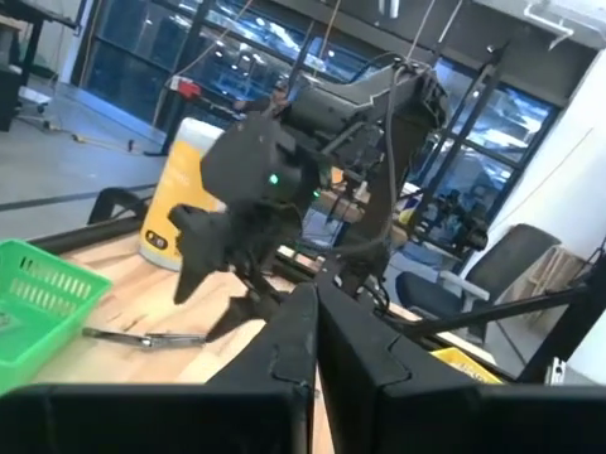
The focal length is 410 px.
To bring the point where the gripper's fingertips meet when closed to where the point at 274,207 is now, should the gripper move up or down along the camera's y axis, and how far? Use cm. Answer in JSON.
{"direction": "up", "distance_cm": 3.8}

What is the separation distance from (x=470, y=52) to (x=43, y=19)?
368.4 cm

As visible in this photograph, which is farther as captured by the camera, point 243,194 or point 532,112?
point 532,112

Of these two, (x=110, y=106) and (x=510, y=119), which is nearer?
(x=510, y=119)

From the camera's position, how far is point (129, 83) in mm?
4476

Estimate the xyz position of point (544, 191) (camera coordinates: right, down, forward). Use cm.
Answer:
(208.5, -31.0, 362.4)

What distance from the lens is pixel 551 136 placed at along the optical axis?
3592 mm

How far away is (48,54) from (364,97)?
14.634 feet

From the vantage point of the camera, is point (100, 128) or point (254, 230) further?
point (100, 128)

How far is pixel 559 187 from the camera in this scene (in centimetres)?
359.8

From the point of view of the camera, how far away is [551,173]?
3.606 meters

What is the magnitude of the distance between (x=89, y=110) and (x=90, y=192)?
7.758 ft

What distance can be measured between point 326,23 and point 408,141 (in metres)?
3.800

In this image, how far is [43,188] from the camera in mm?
2479

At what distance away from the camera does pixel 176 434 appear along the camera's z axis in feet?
0.113

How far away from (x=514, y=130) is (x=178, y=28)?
3456 millimetres

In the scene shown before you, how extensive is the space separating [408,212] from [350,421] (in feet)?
6.852

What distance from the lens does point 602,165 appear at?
138.63 inches

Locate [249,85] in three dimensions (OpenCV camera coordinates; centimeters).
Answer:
(-55.2, -144.8, 416.4)

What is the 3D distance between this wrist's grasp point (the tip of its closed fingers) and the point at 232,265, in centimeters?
28.0

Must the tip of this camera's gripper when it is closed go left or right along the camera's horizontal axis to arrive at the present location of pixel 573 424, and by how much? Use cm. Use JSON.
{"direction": "right", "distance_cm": 1.9}

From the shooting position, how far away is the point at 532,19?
11.631 feet

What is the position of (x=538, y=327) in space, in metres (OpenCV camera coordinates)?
(2.067, 0.885, 3.672)

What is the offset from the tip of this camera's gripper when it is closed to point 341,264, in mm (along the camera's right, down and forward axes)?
(67, 50, 671)

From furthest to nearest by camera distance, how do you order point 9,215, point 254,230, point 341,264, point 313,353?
point 9,215 → point 341,264 → point 254,230 → point 313,353

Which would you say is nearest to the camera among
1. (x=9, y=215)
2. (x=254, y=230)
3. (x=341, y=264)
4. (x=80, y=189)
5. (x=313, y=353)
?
(x=313, y=353)

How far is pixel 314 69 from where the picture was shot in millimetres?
4002
